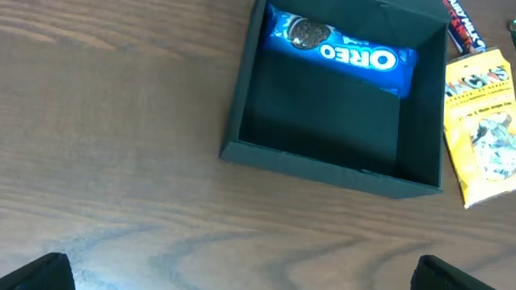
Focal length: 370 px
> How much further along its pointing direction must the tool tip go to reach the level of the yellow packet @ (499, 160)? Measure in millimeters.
283 millimeters.
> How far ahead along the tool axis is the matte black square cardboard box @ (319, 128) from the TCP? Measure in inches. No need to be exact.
12 inches.
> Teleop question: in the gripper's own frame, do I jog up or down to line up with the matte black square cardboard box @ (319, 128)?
Down.
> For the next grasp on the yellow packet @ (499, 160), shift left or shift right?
Right.
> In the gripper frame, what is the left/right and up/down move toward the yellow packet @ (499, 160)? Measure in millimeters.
290 millimeters right, then 120 millimeters down.
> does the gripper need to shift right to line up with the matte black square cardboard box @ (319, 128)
Yes.
